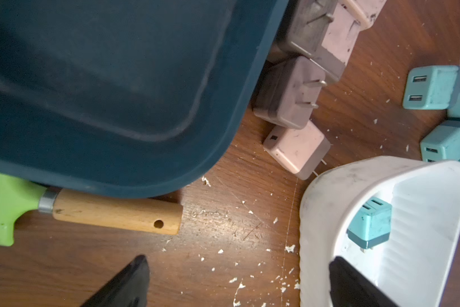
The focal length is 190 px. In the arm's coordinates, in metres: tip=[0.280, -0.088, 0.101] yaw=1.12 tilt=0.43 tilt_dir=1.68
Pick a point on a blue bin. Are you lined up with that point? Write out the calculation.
Blue bin: pixel (115, 61)
Going straight down, the gripper lands at: (203, 183)
Gap right in the image ≈ -0.054 m
Gap up in the image ≈ 0.091 m
Image right, in the arm's axes = (cos(yaw), sin(yaw)) = (cos(1.12), sin(1.12)) = (0.436, 0.900)
Image up, in the arm's axes = (-sin(yaw), cos(yaw)) = (-0.900, 0.436)
Move = gap right × image right + gap up × image up = -0.054 × (0.436, 0.900) + 0.091 × (-0.900, 0.436) = (-0.105, -0.009) m
New position = tip + move = (0.280, -0.088) + (-0.105, -0.009) = (0.175, -0.097) m
Length of the move = √((-0.105)² + (-0.009)²) = 0.105 m
Lined up (within 0.02 m)? 0.105 ≥ 0.02, so no
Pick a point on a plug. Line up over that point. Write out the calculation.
Plug: pixel (369, 231)
Going straight down, the gripper lands at: (203, 183)
Gap right in the image ≈ 0.175 m
Gap up in the image ≈ -0.066 m
Image right, in the arm's axes = (cos(yaw), sin(yaw)) = (cos(1.12), sin(1.12)) = (0.436, 0.900)
Image up, in the arm's axes = (-sin(yaw), cos(yaw)) = (-0.900, 0.436)
Move = gap right × image right + gap up × image up = 0.175 × (0.436, 0.900) + (-0.066) × (-0.900, 0.436) = (0.136, 0.129) m
New position = tip + move = (0.280, -0.088) + (0.136, 0.129) = (0.416, 0.041) m
Length of the move = √(0.136² + 0.129²) = 0.187 m
Lined up to begin with (within 0.02 m)? 0.187 ≥ 0.02, so no
